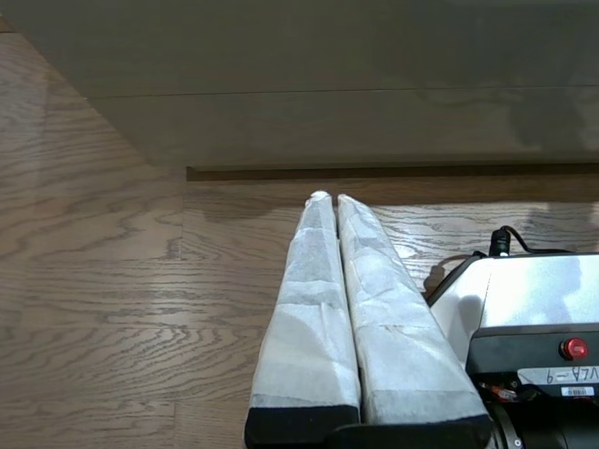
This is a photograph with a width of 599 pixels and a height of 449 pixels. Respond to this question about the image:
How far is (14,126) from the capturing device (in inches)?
37.62

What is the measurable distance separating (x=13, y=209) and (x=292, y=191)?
573 mm

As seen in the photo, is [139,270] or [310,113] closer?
[310,113]

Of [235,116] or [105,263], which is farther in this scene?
[105,263]

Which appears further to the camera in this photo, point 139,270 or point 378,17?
point 139,270

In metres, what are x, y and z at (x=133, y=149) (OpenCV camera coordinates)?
(-0.346, -0.157, 0.937)

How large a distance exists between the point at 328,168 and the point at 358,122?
0.234 metres

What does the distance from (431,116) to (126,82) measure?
16.58 inches

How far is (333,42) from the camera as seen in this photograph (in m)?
0.499

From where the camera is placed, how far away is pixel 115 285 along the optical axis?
867 millimetres

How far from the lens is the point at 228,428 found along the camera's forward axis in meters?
0.800

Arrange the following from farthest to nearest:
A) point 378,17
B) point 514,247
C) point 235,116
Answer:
point 514,247 > point 235,116 > point 378,17

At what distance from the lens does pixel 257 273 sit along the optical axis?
0.866m

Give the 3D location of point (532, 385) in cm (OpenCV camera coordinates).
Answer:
(30.4, 20.9, 57.7)

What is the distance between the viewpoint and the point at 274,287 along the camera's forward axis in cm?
82.2

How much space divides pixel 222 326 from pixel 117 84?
0.472 metres

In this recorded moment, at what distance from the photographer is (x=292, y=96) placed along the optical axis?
0.597 m

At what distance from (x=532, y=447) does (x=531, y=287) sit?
20.9 cm

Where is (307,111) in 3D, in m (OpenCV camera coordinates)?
(0.012, -0.161, 0.644)

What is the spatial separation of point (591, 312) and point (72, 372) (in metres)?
0.862

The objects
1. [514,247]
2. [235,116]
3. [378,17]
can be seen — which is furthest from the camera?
[514,247]

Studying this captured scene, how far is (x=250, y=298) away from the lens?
856 millimetres

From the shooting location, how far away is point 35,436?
2.638 ft
